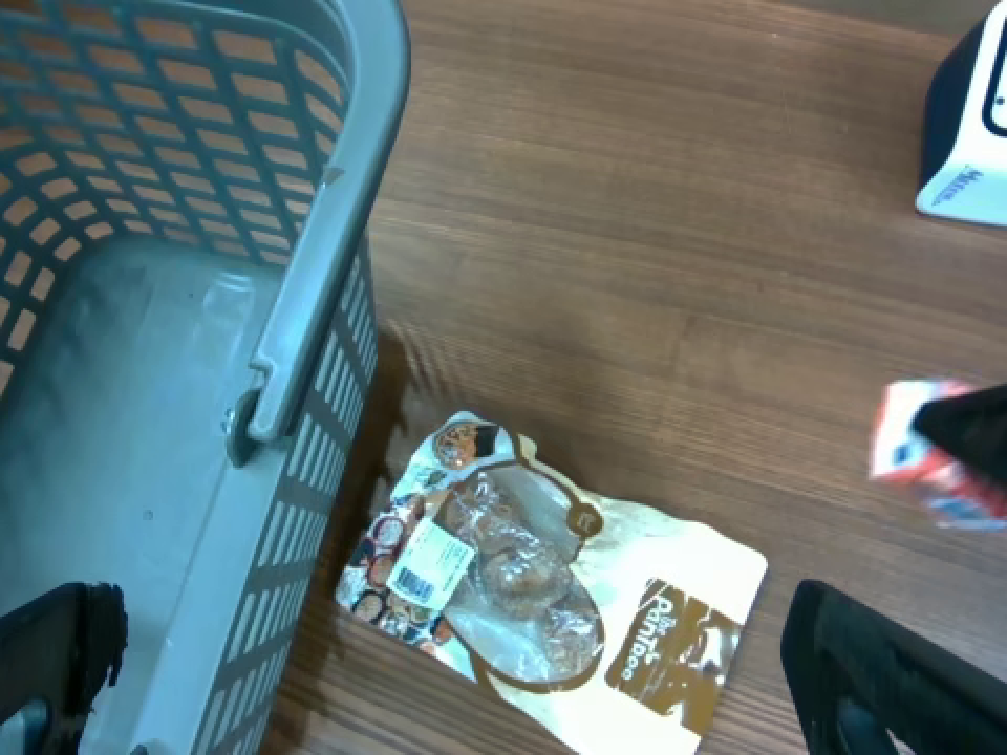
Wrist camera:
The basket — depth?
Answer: 40.9 cm
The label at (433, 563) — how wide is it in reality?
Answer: 3.9 cm
